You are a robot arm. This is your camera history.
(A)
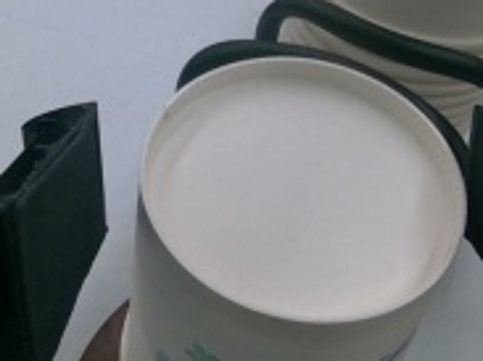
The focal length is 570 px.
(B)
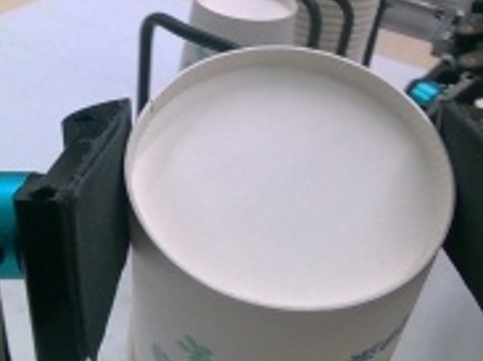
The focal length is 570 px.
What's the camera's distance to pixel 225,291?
0.076 m.
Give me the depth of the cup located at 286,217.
0.086 m.
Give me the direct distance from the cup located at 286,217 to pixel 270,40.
0.202 m.
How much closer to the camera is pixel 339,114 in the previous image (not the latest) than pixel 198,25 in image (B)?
0.165 m.
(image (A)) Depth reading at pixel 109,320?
0.207 m.
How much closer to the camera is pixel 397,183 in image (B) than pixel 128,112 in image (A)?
0.193 m.
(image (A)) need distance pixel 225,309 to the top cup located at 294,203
0.023 m.
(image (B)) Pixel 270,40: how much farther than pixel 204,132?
0.180 m.
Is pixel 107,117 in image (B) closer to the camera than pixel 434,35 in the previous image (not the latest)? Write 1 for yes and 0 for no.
1
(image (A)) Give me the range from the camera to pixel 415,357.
0.222 m.
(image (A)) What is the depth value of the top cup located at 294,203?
0.101 m.
